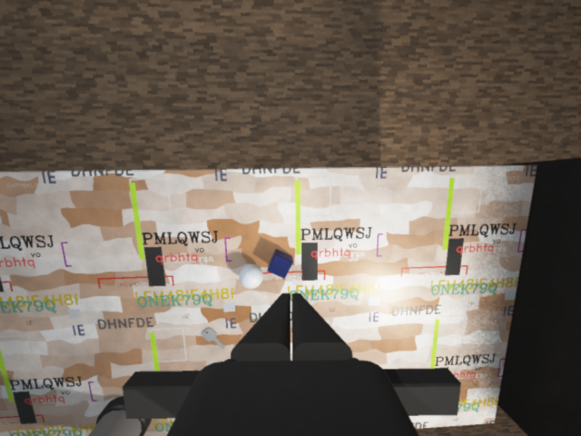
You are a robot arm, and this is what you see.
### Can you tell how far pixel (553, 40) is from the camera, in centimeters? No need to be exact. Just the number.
103

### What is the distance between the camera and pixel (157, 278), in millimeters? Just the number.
366

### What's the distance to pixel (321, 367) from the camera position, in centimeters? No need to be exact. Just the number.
5

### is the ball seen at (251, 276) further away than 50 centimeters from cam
no

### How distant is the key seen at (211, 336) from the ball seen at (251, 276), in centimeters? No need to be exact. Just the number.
16

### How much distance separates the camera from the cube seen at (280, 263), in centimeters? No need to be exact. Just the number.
34

